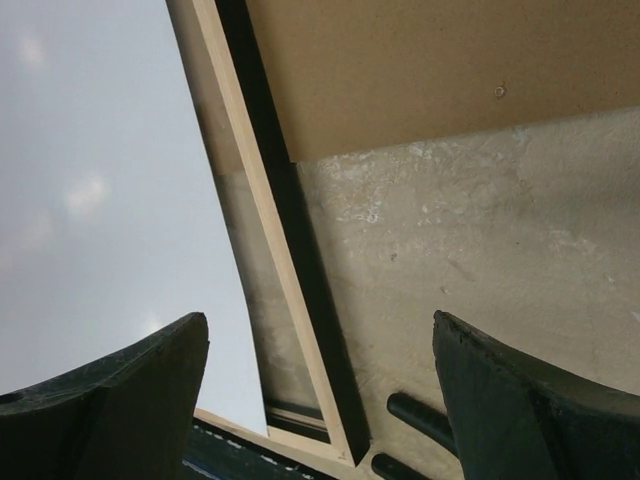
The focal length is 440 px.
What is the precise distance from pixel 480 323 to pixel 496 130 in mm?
94

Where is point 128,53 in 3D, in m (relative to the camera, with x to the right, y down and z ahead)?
(-0.115, -0.112, 0.262)

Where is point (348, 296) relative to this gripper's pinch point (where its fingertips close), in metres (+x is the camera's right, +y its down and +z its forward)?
(0.017, 0.005, 0.109)

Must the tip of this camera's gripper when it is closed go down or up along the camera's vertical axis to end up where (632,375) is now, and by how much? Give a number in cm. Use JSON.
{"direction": "down", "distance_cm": 3.0}

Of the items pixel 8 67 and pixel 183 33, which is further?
pixel 8 67

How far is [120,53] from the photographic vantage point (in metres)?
0.264

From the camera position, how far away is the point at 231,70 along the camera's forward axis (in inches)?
8.53

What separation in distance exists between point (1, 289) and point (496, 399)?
392 mm

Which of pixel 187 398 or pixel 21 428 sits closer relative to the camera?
pixel 21 428

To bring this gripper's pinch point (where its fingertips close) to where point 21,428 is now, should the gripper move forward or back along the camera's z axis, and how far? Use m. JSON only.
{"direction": "back", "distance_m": 0.091}

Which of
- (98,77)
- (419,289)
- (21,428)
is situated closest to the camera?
(21,428)

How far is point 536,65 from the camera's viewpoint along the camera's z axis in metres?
0.161

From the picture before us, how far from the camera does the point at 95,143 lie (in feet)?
0.971

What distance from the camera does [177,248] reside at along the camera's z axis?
0.306 m

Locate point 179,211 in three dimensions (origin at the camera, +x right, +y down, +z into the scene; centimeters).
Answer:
(-9.4, -1.9, 29.3)

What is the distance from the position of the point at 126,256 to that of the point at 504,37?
0.282 m

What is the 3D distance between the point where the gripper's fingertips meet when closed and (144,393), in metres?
0.066

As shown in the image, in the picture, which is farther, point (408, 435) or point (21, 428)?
point (408, 435)

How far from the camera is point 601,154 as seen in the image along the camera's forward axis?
15.9 centimetres

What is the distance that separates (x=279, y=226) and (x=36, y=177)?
215 millimetres

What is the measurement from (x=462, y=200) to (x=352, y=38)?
8.9 cm

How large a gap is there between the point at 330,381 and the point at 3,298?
28.0cm

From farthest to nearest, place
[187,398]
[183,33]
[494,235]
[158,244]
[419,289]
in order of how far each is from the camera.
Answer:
1. [158,244]
2. [183,33]
3. [419,289]
4. [494,235]
5. [187,398]

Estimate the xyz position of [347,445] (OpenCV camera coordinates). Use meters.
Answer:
(0.017, 0.130, 0.273)

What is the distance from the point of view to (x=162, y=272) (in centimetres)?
31.8

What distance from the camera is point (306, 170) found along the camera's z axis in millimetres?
240

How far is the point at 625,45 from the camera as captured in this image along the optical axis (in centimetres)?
14.4
